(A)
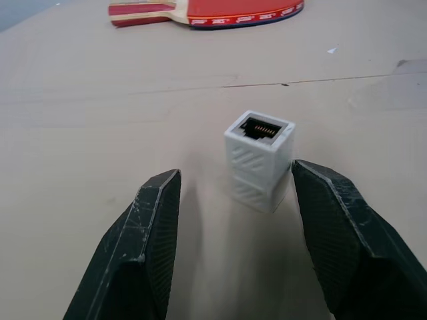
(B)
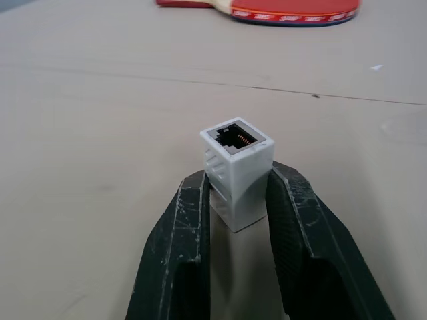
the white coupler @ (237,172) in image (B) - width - 0.8 in
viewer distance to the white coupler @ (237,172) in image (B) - 3.2 in
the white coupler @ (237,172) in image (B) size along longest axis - 1.5 in
